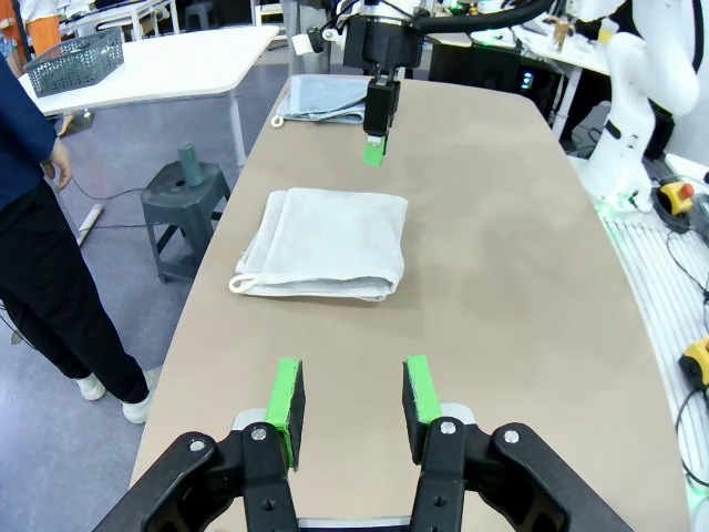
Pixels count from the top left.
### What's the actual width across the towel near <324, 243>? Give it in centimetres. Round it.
19 centimetres

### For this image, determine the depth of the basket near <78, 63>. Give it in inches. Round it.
36 inches

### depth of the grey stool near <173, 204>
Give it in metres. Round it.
1.27 metres

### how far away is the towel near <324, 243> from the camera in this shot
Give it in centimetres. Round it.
52 centimetres

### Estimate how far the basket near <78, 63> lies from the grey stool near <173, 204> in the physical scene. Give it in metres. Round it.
0.60 metres

